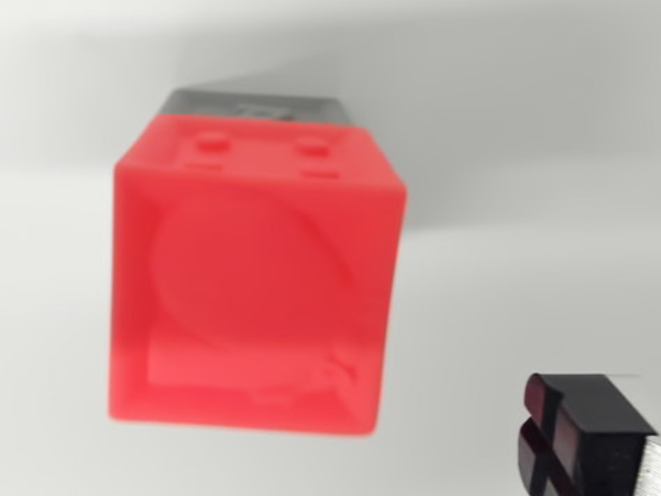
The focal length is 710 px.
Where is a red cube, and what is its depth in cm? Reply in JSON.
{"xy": [260, 224], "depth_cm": 13.4}
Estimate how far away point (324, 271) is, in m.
0.14
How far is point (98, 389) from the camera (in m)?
0.27
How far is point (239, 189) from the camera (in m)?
0.13
